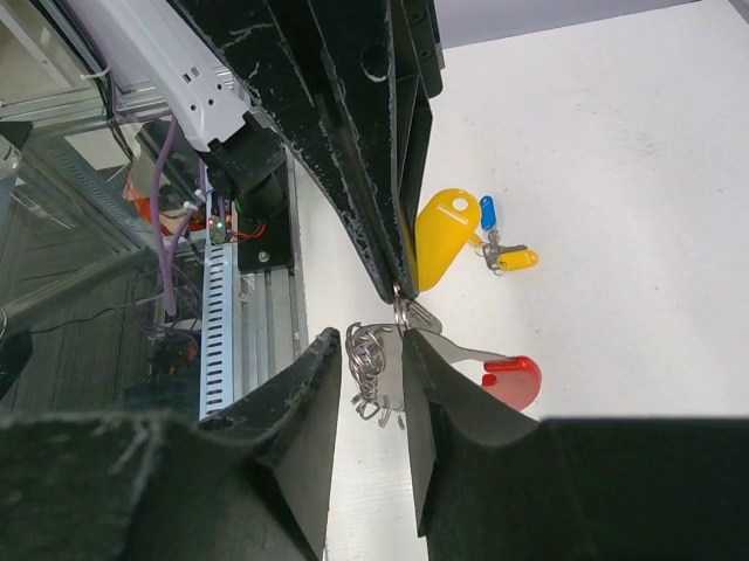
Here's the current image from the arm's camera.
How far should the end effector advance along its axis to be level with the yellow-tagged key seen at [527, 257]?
Something like 11.0 inches.
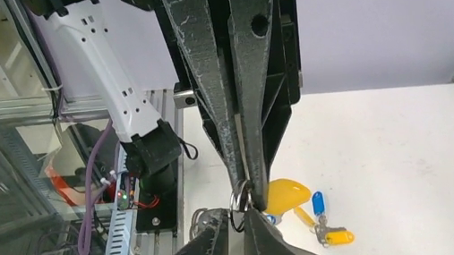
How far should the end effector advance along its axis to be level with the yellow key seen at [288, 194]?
Something like 0.9 inches.
